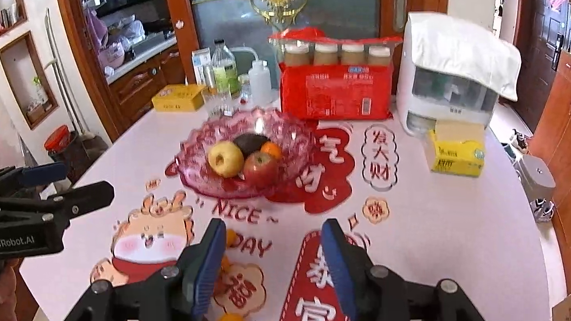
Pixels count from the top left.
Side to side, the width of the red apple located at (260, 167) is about 6.4 centimeters.
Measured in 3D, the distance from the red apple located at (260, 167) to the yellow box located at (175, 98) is 46.6 centimeters.
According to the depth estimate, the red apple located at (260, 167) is 42.7 centimeters from the camera.
